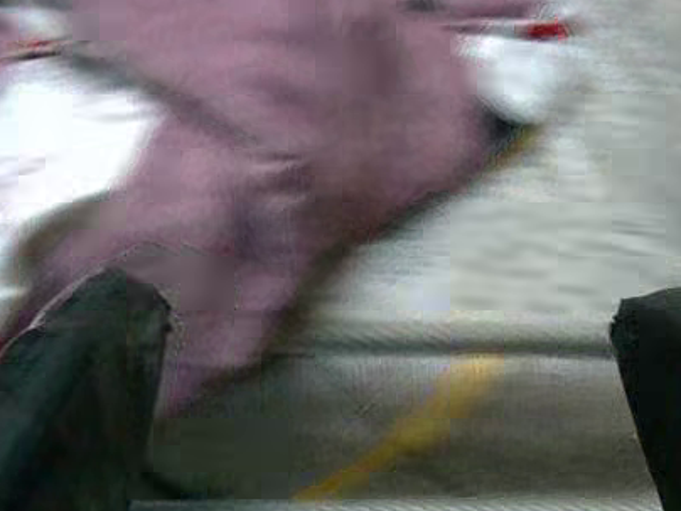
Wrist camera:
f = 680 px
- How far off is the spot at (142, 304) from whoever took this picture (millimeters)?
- 92 mm
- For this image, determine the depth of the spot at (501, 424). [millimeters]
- 279 mm
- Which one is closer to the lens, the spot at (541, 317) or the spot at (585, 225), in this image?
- the spot at (541, 317)
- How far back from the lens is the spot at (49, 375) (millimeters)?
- 67 mm
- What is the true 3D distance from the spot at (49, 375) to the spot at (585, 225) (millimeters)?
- 309 mm
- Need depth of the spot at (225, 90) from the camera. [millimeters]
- 240 mm
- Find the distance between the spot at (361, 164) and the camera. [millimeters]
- 251 mm
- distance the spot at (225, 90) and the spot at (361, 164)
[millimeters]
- 55 mm
